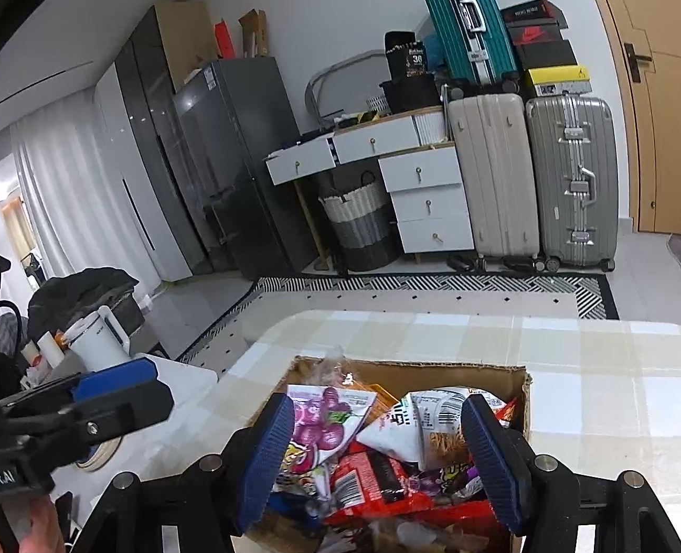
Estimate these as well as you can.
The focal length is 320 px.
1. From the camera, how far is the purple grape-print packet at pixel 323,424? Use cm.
approx. 20.0 centimeters
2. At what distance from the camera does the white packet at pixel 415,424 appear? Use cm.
approx. 17.6 centimeters
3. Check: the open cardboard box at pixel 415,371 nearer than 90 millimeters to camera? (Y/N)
N
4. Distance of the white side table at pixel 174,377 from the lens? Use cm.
approx. 74.9 centimeters
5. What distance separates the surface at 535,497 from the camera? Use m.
approx. 0.051 meters
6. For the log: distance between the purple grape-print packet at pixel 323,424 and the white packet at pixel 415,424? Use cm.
approx. 6.3 centimeters
